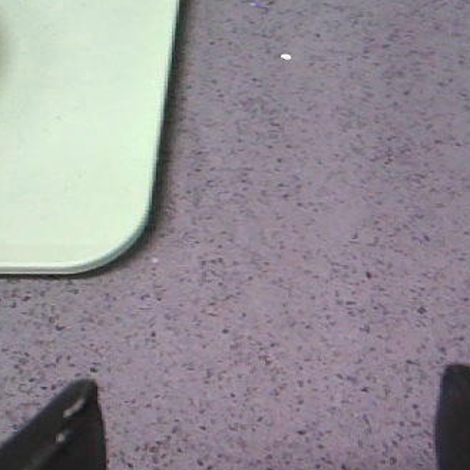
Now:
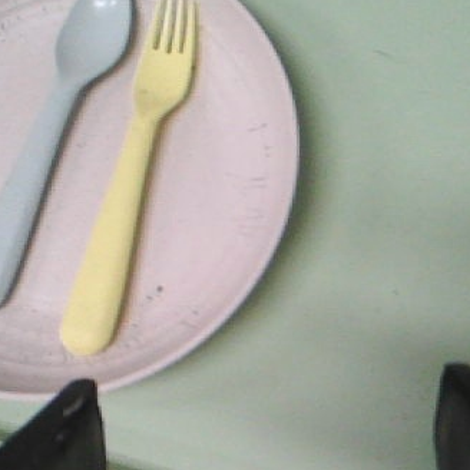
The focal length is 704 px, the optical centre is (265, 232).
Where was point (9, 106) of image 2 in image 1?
out of view
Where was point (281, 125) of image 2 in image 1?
out of view
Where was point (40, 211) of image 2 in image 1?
out of view
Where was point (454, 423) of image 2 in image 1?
on the gripper
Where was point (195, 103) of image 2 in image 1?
out of view
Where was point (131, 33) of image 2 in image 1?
out of view
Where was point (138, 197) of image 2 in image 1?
out of view
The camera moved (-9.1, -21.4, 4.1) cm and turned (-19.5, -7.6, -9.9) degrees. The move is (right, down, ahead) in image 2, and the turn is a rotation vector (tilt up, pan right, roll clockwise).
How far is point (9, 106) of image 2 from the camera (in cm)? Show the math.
In image 1: out of view, so can't triangulate
Depth by eye: about 31.9 cm
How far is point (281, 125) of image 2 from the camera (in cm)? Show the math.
In image 1: out of view, so can't triangulate
Depth by eye: about 29.0 cm
